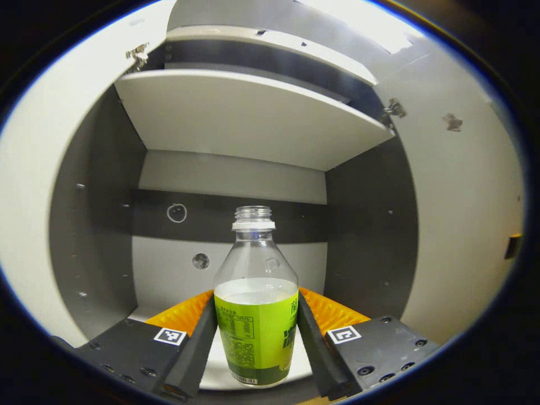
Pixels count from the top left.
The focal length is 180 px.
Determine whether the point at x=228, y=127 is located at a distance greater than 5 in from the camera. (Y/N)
Y.

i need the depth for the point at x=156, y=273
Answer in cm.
Its depth is about 31.1 cm.

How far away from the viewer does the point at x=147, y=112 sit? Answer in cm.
The depth is 22.1 cm.

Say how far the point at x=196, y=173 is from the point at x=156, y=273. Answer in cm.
Straight line: 27.7 cm.

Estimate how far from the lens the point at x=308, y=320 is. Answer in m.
Looks like 0.087 m.

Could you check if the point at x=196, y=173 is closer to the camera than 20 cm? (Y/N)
N.

